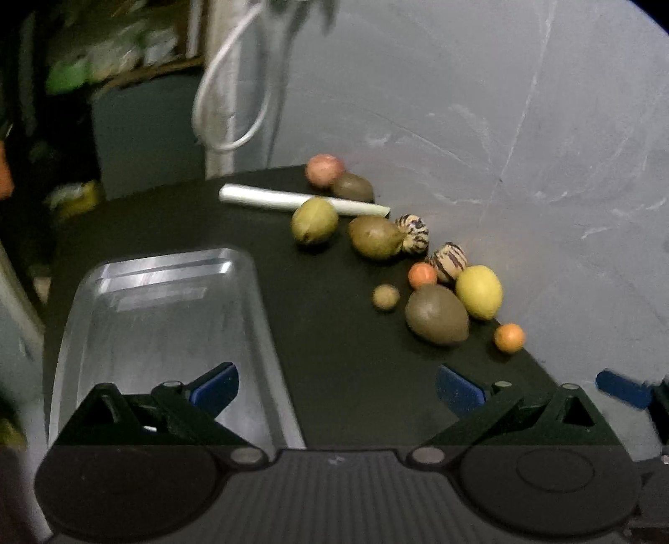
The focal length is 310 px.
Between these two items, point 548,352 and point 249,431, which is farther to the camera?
point 548,352

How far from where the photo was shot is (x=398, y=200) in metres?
0.433

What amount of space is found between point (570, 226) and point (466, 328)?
0.500ft

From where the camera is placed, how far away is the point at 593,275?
0.758 feet

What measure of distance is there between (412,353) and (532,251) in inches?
6.74

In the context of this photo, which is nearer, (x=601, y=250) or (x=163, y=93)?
(x=601, y=250)

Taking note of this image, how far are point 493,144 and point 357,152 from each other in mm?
245

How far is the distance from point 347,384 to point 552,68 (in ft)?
1.192

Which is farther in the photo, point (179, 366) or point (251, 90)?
point (251, 90)

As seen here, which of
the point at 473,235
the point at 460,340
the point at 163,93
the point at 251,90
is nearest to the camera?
the point at 460,340

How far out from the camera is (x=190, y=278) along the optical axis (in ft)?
1.011

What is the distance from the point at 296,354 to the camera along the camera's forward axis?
26.9 cm

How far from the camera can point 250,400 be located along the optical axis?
228mm

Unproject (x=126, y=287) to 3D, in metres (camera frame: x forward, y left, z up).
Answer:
(0.281, 0.231, 0.003)

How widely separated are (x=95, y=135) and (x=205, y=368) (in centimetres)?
101.9

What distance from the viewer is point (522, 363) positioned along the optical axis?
11.86 inches

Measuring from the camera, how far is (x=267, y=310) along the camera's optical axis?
0.298 meters

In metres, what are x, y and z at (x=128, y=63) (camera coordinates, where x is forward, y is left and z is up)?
(1.076, 1.172, 1.261)

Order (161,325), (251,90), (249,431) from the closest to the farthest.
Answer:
(249,431) < (161,325) < (251,90)

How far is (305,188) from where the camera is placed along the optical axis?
0.499 meters

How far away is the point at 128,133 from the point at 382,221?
983 mm

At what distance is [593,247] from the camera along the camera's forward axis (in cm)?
22.4

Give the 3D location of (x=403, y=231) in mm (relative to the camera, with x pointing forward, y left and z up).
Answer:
(380, -81, 73)
